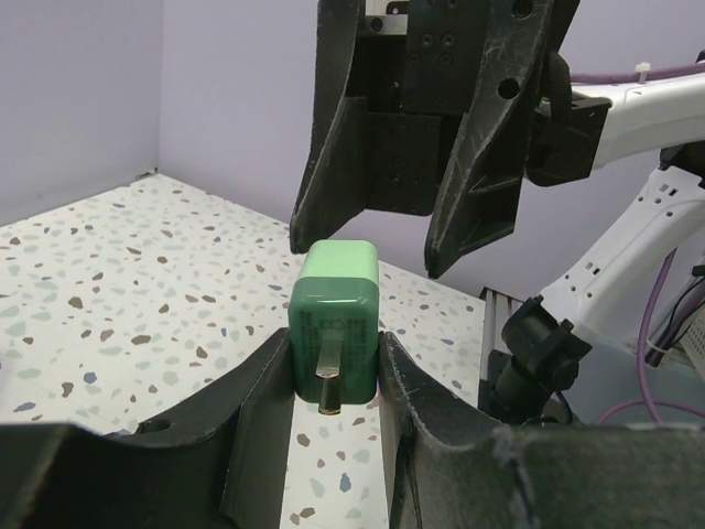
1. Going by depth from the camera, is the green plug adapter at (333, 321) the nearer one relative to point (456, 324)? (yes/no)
yes
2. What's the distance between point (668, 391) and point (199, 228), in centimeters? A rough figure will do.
approx 83 centimeters
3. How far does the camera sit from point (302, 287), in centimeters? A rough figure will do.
It's 13 centimeters away.
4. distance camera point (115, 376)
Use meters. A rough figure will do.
Roughly 0.45 meters from the viewpoint.
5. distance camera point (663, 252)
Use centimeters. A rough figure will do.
44 centimeters from the camera.
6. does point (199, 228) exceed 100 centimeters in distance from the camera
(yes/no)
no
